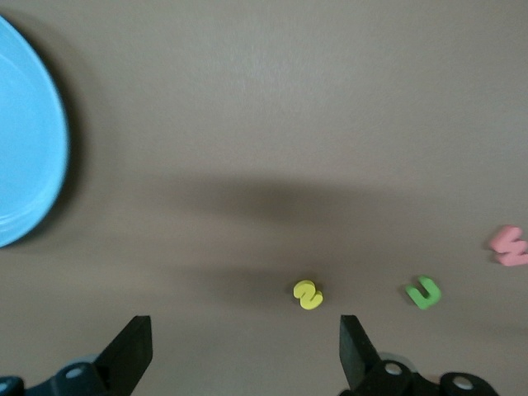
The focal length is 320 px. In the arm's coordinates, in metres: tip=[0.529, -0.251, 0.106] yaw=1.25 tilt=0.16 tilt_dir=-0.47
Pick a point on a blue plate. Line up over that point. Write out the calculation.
Blue plate: pixel (34, 129)
Where the gripper would land: (257, 241)
Error right in the picture ~ -0.175 m
Error up in the picture ~ 0.098 m
Picture right, in the arm's axes = (cos(yaw), sin(yaw)) = (cos(1.25), sin(1.25)) = (0.315, 0.949)
Picture up, in the arm's axes = (-sin(yaw), cos(yaw)) = (-0.949, 0.315)
Move = error right * picture right + error up * picture up = -0.175 * (0.315, 0.949) + 0.098 * (-0.949, 0.315) = (-0.148, -0.135) m
Target = tip + move = (0.529, -0.251) + (-0.148, -0.135) = (0.381, -0.386) m
Distance to move = sqrt((-0.148)**2 + (-0.135)**2) = 0.200 m
Lined up before the move (within 0.02 m)? 0.200 >= 0.02, so no
